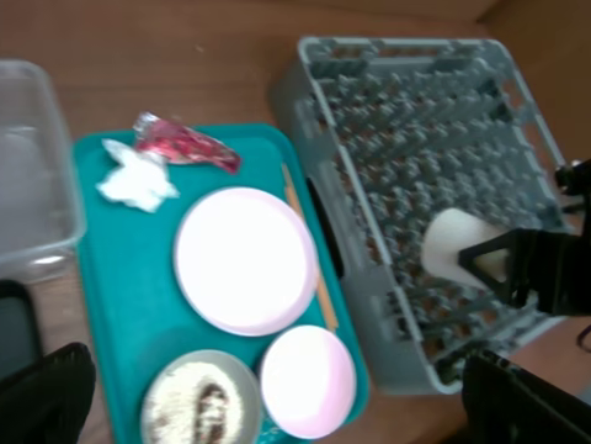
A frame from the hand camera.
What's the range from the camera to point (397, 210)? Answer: approximately 64.2 cm
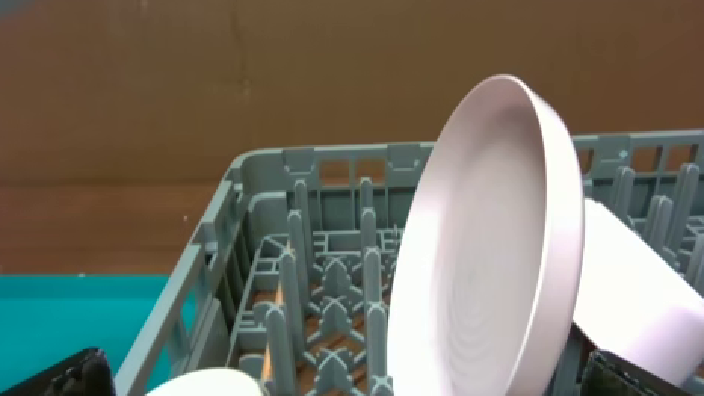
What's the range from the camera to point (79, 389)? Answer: approximately 8.3 cm
